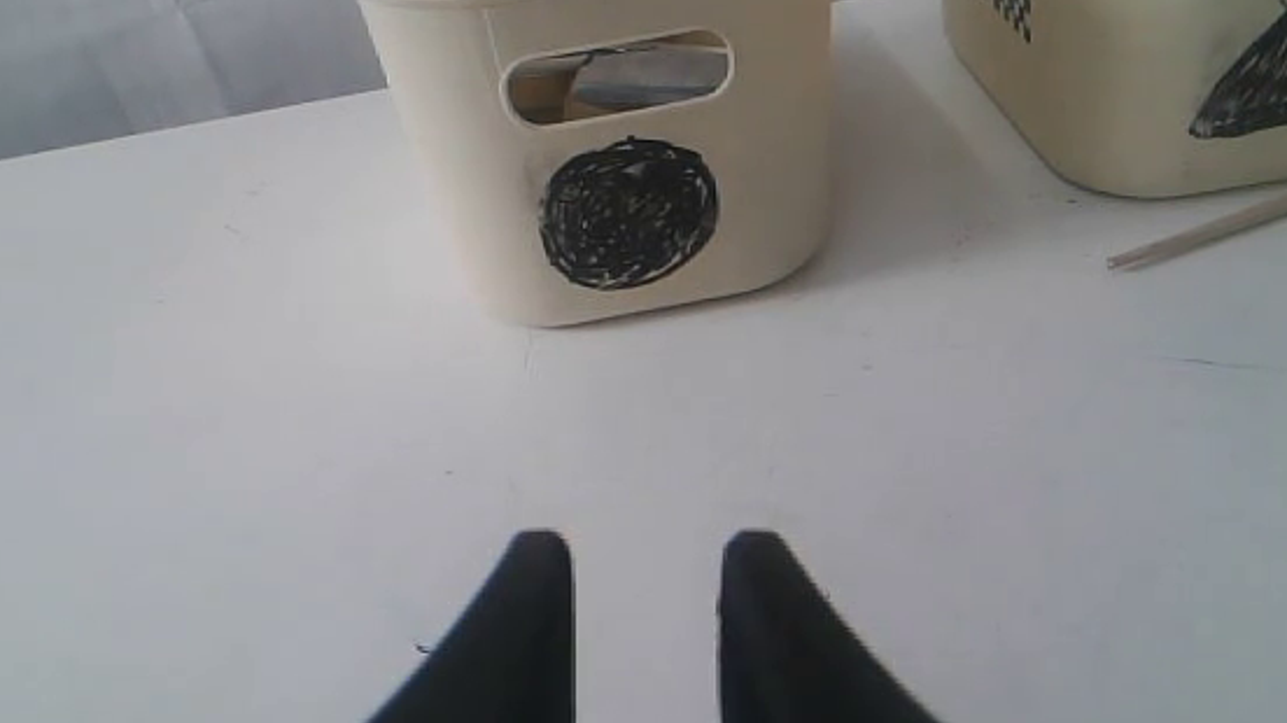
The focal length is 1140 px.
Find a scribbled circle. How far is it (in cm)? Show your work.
Location: (630, 206)
Edge pixels: (543, 242), (713, 186)
Span in pixels = sqrt((713 - 543)**2 + (242 - 186)**2) = 179 px
True span ~ 6.9 cm
Depth = focal length * true span / span in pixels = 1140 * 6.9 / 179 = 43.9 cm
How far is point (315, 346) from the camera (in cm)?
49.4
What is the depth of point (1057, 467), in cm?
37.2
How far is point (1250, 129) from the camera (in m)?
0.46
